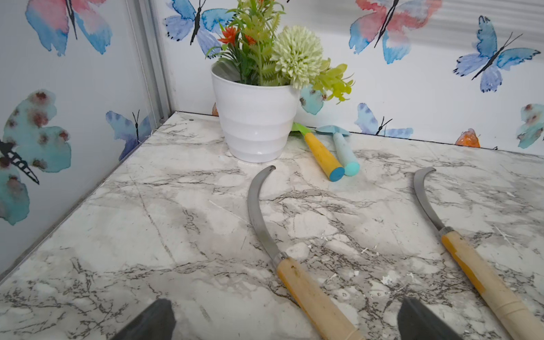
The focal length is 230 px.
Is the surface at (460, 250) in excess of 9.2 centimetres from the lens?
yes
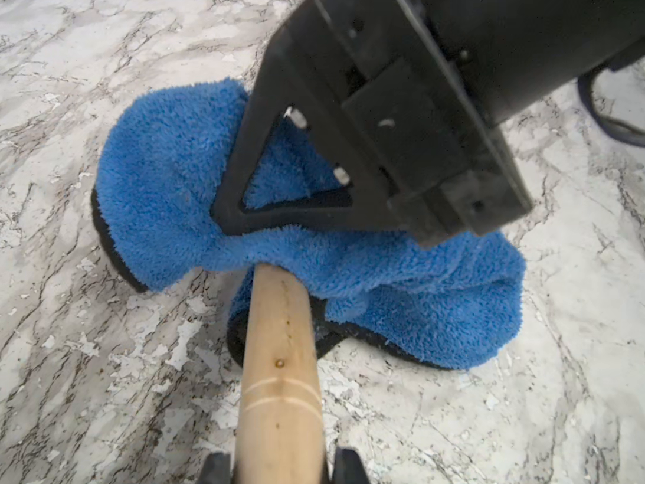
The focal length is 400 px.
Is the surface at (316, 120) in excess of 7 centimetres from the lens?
yes
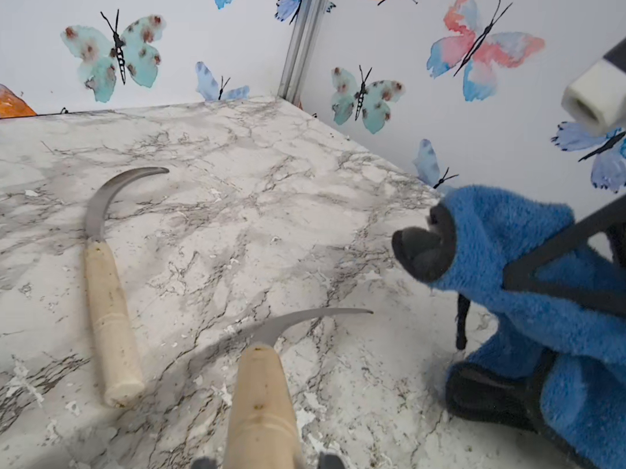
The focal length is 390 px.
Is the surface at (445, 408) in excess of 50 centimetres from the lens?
no
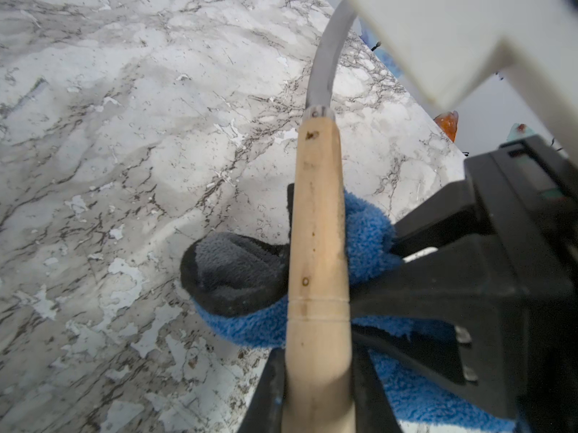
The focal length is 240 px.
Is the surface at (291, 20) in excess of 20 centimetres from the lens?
yes
